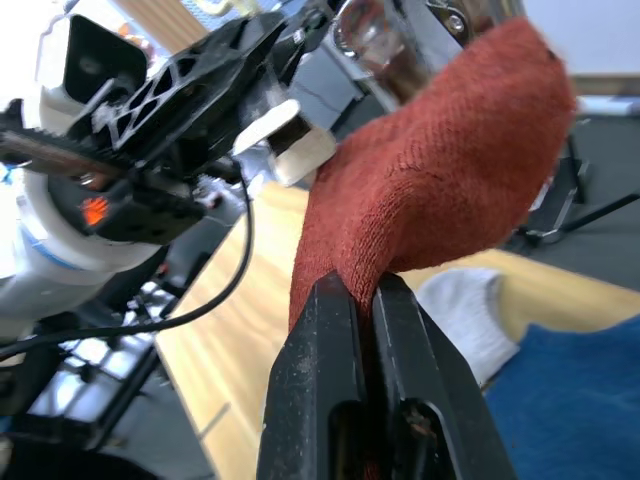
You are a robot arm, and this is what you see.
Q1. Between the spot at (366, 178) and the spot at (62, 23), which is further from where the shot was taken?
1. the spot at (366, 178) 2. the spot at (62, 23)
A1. 2

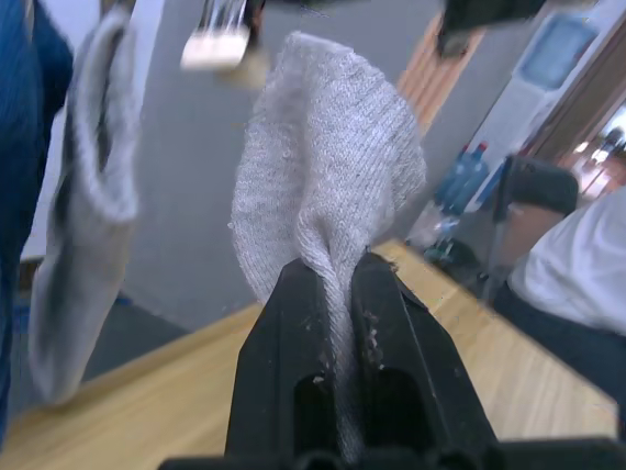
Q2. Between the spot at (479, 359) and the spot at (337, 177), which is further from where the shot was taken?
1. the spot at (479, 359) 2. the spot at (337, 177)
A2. 1

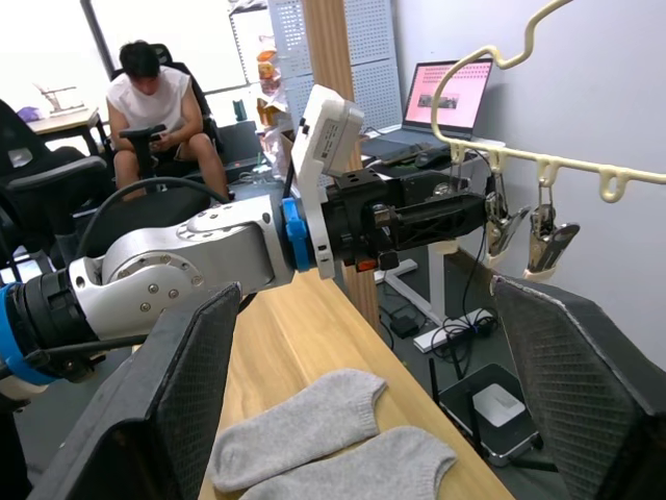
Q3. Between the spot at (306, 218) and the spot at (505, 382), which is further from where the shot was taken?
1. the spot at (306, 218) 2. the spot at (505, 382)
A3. 2

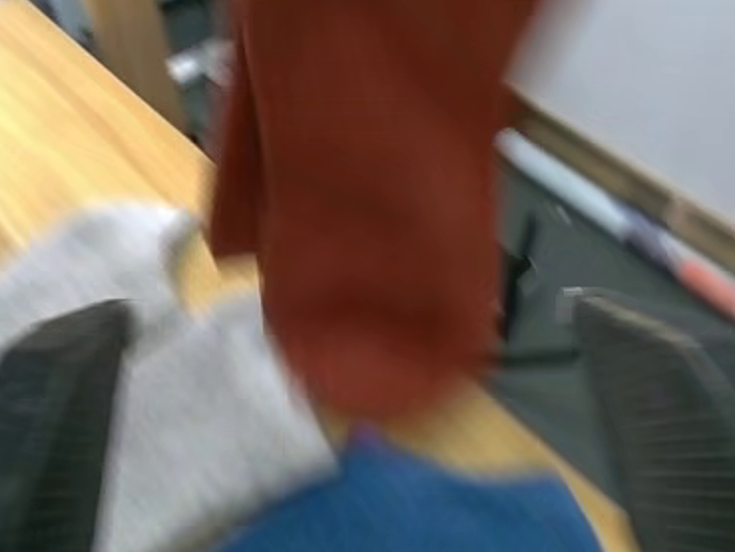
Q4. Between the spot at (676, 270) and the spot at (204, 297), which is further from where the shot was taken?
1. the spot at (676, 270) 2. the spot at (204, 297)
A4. 1

